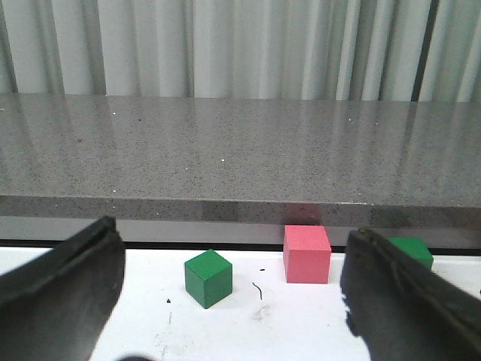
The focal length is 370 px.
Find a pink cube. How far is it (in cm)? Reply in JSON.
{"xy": [306, 242], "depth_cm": 52.7}
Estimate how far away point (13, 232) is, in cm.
61.1
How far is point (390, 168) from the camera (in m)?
0.681
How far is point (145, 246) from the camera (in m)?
0.619
